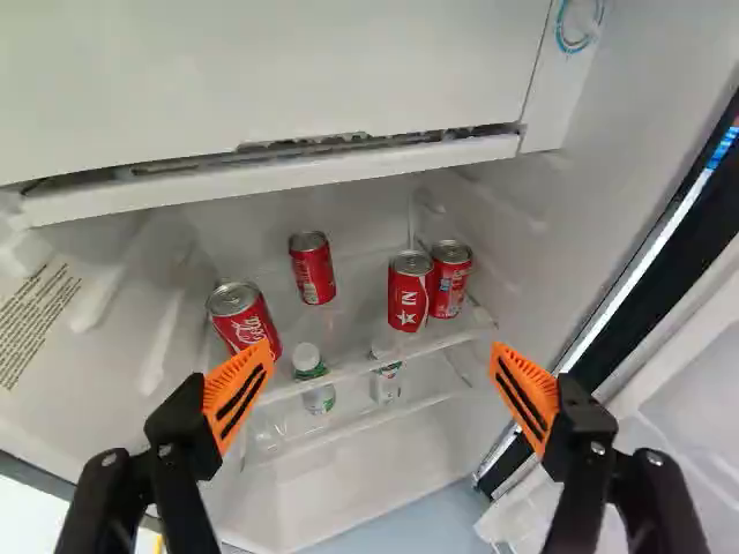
Okay, how far behind the spot at <565, 159> does the spot at <438, 248> sit? Answer: 12.1 centimeters
Please compare the spot at <634, 98> and the spot at <280, 222> and say which is nearer to the camera. Answer: The spot at <634, 98>
In this image, is the spot at <202, 461> over 5.3 centimeters away from the camera? Answer yes or no. Answer: Yes
What's the length of the vector from the spot at <634, 98> to the spot at <438, 248>? Answer: 21.8 centimeters
